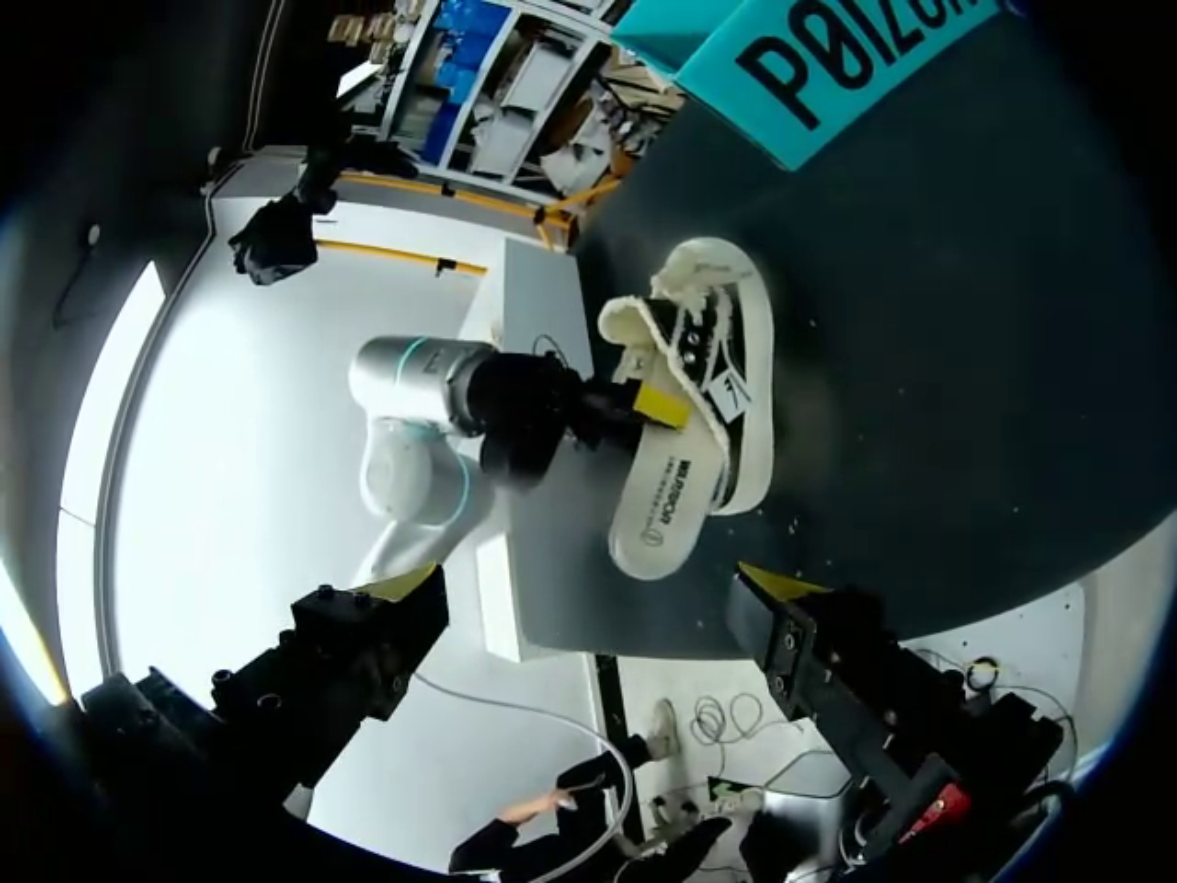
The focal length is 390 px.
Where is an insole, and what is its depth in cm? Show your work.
Position in the image: (675, 470)
Edges: (628, 479), (708, 507)
Size in the image = √((708 − 628)² + (507 − 479)²) = 85 px
Real size ≈ 6.0 cm
Distance from the camera = focal length × real size ÷ size in the image = 390 × 6.0 ÷ 85 = 27.5 cm
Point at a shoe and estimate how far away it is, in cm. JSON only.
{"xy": [664, 727], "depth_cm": 125.1}
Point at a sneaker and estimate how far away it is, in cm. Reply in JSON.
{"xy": [705, 317], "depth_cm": 28.7}
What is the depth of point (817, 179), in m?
0.248
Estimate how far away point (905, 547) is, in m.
0.187
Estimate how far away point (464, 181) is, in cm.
193.9
